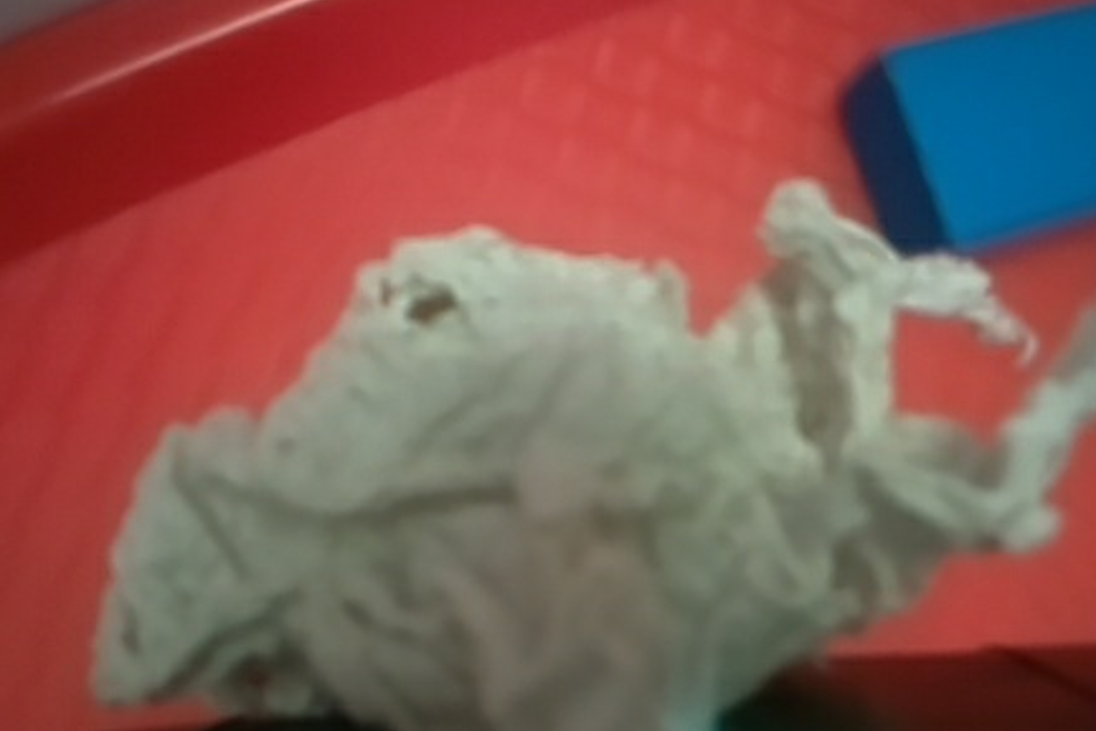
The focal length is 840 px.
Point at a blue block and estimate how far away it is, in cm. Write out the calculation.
Position in the image: (1066, 107)
Edge pixels: (1037, 17), (1088, 219)
Size in pixels = sqrt((1088 - 1037)^2 + (219 - 17)^2) = 208 px
Real size: about 2.9 cm
Depth = focal length * real size / size in pixels = 840 * 2.9 / 208 = 11.7 cm
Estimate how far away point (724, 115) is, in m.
0.119
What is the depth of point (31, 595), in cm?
10.6
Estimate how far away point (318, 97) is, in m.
0.109
